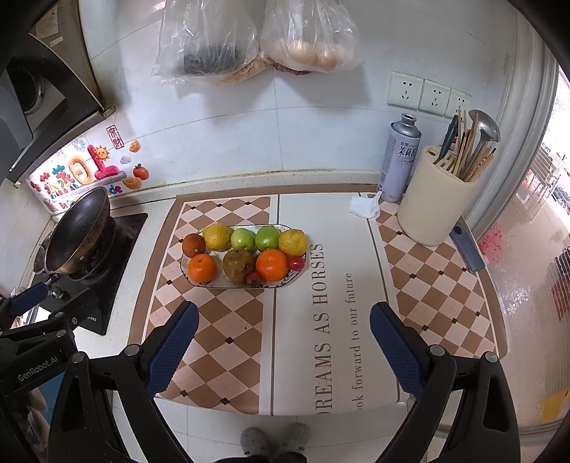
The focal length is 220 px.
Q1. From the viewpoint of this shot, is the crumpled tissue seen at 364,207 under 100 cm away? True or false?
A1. True

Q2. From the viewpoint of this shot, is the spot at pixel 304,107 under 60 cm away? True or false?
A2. True

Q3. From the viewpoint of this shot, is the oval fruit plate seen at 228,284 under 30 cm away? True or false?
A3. False

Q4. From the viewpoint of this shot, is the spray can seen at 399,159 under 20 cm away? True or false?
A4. False

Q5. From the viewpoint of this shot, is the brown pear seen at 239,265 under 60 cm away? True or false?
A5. True

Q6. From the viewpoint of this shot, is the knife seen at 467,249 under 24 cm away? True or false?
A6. False

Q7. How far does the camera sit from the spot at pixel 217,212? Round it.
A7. Around 58 cm

